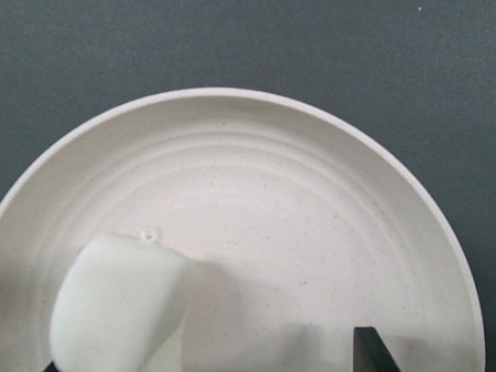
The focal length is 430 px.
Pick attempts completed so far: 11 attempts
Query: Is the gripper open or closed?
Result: The gripper looks open.
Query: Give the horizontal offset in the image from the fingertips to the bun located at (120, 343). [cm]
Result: 2.9 centimeters left.
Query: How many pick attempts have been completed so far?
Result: 11 attempts have been completed.
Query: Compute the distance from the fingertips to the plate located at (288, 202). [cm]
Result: 6.5 centimeters.
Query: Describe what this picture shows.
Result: A smooth white object sits on a pale speckled round plate on a dark surface, with dark gripper tips just visible at the bottom edge.
